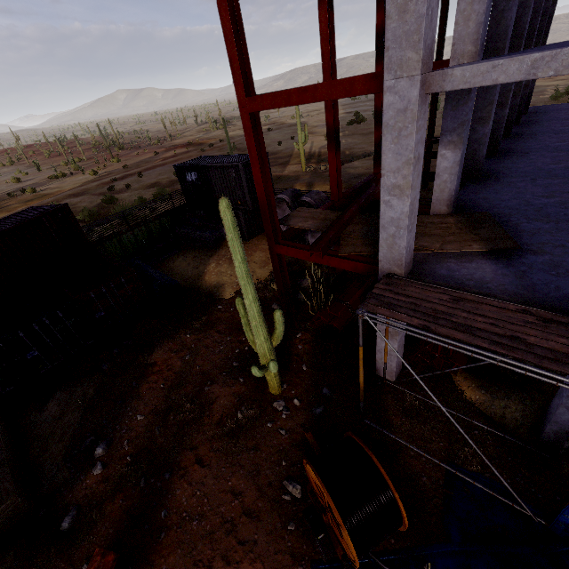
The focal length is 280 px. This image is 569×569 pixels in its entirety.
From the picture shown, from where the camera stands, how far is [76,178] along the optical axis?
70500 millimetres

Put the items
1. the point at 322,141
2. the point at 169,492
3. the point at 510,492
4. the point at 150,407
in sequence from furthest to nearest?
the point at 322,141
the point at 150,407
the point at 169,492
the point at 510,492

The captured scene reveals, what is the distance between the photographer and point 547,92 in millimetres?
69188

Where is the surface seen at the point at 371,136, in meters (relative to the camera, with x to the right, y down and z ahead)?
(17.92, -30.60, 58.81)

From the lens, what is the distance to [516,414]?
7273 mm

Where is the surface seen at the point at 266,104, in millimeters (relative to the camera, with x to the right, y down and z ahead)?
(-431, -4262, 6734)

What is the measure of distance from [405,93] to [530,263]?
15.9 ft

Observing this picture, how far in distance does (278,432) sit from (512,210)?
979 centimetres

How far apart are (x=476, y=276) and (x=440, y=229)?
2.15 meters

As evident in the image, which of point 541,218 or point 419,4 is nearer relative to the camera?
point 419,4

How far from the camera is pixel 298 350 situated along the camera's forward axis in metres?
10.5

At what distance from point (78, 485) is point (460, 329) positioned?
10220 mm

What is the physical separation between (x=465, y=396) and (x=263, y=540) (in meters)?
6.39

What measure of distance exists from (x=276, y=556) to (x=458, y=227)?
9.19 m

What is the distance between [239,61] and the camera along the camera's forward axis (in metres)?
6.79

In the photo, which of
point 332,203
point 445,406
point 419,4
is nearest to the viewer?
point 419,4

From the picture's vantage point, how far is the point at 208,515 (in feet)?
22.1

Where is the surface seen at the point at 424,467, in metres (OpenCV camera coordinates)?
(3.37, 4.39, 6.84)

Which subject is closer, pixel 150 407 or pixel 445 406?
pixel 445 406

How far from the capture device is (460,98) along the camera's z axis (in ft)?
24.5

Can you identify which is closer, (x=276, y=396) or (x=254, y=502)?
(x=254, y=502)

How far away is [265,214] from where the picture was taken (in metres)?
8.74

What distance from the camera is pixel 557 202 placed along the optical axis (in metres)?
8.80
